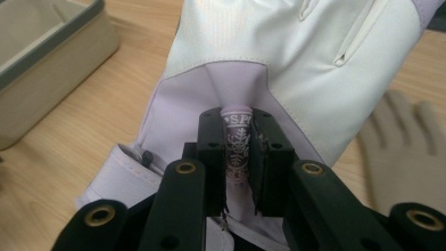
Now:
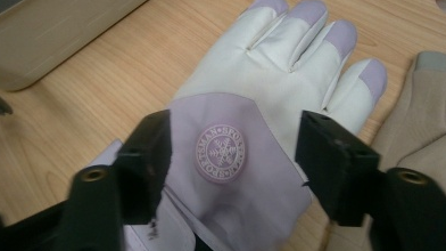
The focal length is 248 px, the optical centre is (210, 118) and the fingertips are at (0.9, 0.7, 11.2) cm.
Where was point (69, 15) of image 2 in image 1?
[39, 90]
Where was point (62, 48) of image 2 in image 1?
[35, 113]
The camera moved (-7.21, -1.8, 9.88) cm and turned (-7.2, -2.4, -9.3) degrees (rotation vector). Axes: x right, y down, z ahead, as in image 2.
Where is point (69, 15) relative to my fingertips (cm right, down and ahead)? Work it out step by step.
Same point in image 1: (39, 90)
Lens distortion: small
Without the rotation = (39, 90) rotated by (7.2, 2.4, 9.3) degrees = (58, 32)
Parallax in y = 32 - 15 = 17 px
Pixels from centre = 32 - 118 = -86 px
Depth = (focal length · move down - pixels from centre · move ahead) / parallax = (248 · (-1.8) - (-86) · 9.88) / 17 = (-446.4 - (-849.68)) / 17 = 403.28 / 17 = 23.7 cm
Right of the camera = (x - centre x) · depth / focal length = (69 - 210) · 23.7 / 248 = -13.5 cm
Down from the camera = (y - centre y) · depth / focal length = (15 - 118) · 23.7 / 248 = -9.8 cm
Offset = (right, down, depth) - fingertips = (-13.5, -9.8, 23.7) - (0.9, 0.7, 11.2) = (-14.4, -10.5, 12.5) cm
Between the fingers? no
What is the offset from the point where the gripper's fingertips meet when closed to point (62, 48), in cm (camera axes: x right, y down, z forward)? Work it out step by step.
Same point in image 1: (35, 113)
Lens distortion: small
Without the rotation = (35, 113) rotated by (7.2, 2.4, 9.3) degrees = (53, 55)
Parallax in x = 53 - 62 = -9 px, too small to triangulate
Depth by eye ≈ 24.5 cm
Right of the camera ≈ -14.8 cm
Down from the camera ≈ -6.9 cm
Offset = (right, down, depth) - fingertips = (-14.8, -6.9, 24.5) - (0.9, 0.7, 11.2) = (-15.7, -7.6, 13.3) cm
Between the fingers? no
